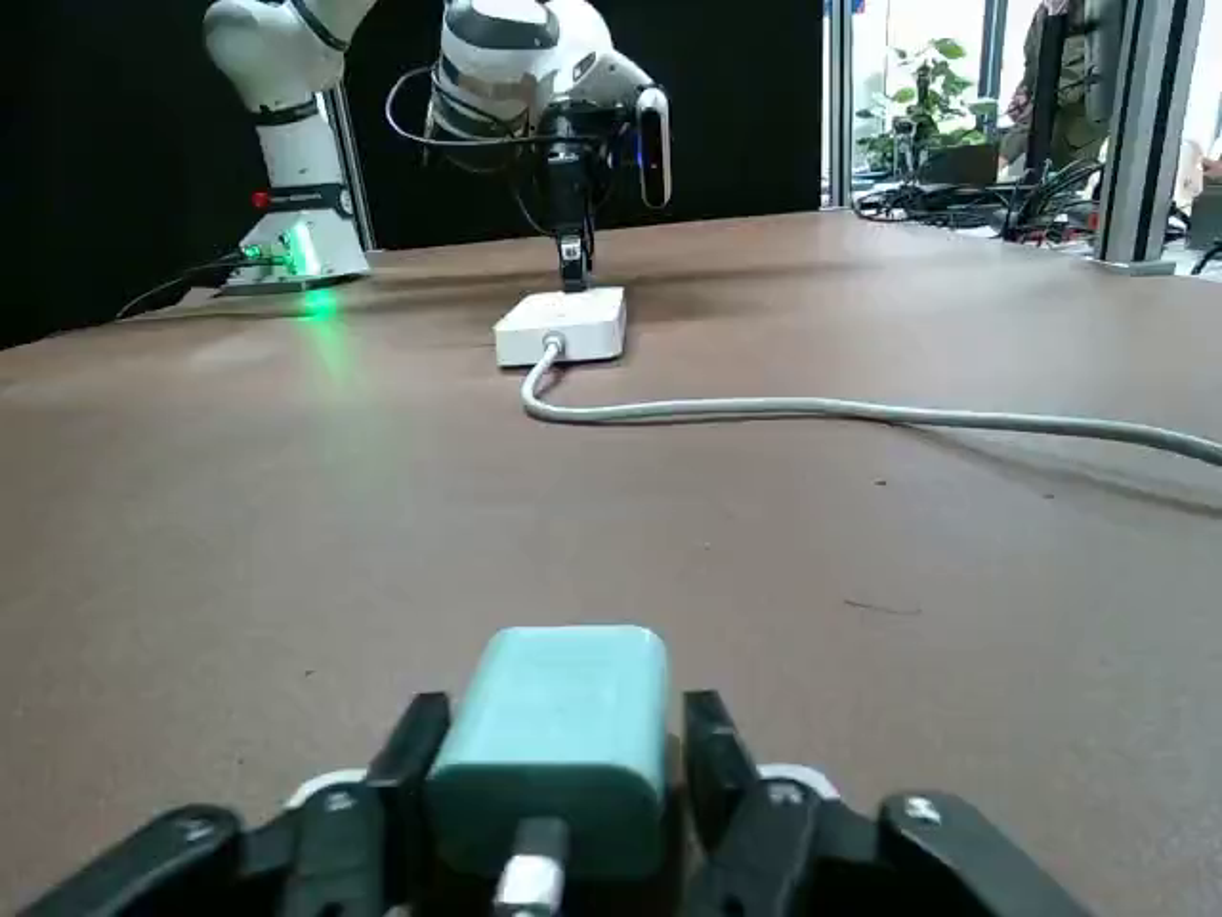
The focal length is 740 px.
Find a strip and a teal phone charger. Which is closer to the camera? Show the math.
Strip: at (564, 325), depth ≈ 49.6 cm
Teal phone charger: at (556, 690), depth ≈ 14.1 cm
Comparison: 14.1 < 49.6
Answer: teal phone charger
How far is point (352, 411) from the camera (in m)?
0.446
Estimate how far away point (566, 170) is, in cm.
67.5
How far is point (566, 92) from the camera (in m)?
0.685
